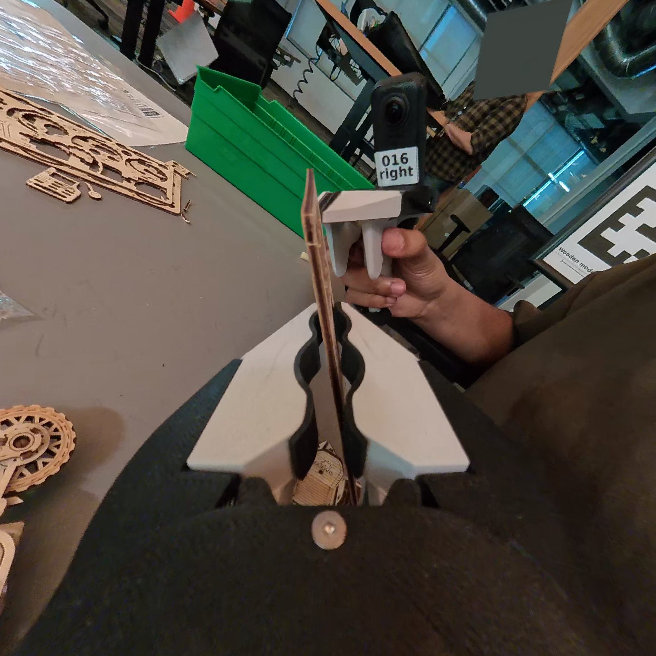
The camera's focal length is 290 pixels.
The z-distance from the camera to the surface at (316, 11) is 4980 mm.
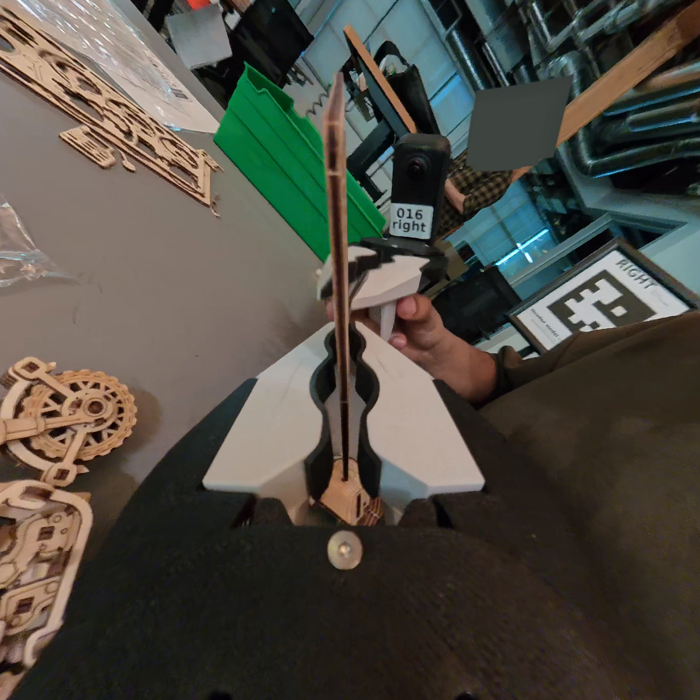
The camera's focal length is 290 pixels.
The z-distance from the camera to the surface at (692, 51) is 2065 mm.
